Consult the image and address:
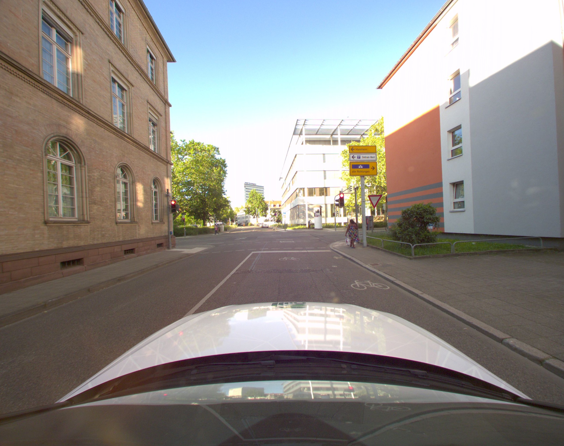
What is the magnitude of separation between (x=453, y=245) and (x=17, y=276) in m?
13.3

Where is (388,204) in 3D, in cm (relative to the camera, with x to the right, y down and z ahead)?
(830, -136, 1702)

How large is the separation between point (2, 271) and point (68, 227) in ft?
7.20

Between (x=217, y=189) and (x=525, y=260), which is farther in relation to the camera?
(x=217, y=189)

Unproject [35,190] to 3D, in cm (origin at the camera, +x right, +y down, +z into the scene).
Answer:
(-723, -88, 608)

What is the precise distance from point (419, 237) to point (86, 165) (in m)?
13.2

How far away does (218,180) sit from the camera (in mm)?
33506

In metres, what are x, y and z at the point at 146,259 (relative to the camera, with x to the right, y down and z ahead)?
(-6.50, 1.74, 9.87)

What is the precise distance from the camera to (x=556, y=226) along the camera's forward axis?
729cm

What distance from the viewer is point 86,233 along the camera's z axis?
780 cm

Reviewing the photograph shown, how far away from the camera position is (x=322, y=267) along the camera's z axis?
7.28 m

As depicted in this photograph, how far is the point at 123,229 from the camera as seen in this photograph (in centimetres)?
981

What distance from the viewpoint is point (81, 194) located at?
7.76 metres

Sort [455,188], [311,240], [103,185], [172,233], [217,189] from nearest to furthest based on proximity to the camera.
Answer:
[103,185]
[455,188]
[172,233]
[311,240]
[217,189]

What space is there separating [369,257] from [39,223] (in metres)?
10.9

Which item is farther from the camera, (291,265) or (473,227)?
(473,227)

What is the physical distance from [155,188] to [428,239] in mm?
15438

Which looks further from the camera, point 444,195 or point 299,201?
point 299,201

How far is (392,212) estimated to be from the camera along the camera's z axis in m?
16.6

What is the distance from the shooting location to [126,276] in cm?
694

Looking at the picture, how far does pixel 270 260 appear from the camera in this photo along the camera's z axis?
865cm

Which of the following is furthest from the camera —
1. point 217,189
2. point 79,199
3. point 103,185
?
point 217,189

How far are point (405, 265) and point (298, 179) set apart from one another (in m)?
41.8
